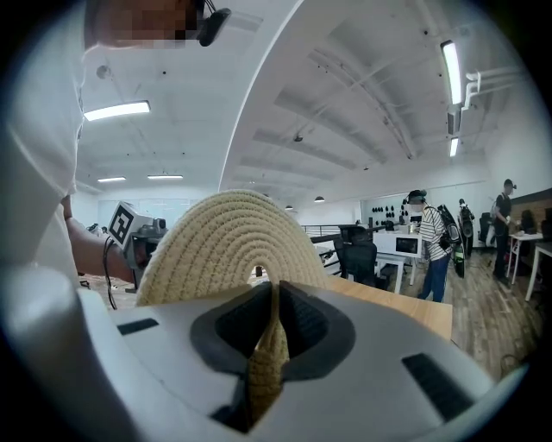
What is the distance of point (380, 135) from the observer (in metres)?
2.755

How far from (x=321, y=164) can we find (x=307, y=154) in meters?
1.197

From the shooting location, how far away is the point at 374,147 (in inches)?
135.99

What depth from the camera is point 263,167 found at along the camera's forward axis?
493.8 cm

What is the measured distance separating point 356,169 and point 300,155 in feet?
10.271

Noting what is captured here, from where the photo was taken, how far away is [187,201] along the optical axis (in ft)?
15.595

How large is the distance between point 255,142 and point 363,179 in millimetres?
4986

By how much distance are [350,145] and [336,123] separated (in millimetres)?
1265

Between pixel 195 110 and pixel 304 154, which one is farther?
pixel 304 154

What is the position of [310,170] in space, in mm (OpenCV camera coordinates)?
(1575, -2172, 5594)

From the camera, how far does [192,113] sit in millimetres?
2112

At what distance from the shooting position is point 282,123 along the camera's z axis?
2823 mm

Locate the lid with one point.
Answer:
[226,242]

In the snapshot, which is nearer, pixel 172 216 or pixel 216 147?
pixel 216 147

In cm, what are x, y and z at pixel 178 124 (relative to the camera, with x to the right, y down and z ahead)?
(-235.4, -227.6, 231.2)

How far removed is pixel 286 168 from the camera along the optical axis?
17.029 ft

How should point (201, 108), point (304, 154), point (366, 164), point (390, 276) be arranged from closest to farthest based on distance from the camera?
point (390, 276)
point (201, 108)
point (304, 154)
point (366, 164)

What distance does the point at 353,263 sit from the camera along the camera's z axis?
1176 millimetres
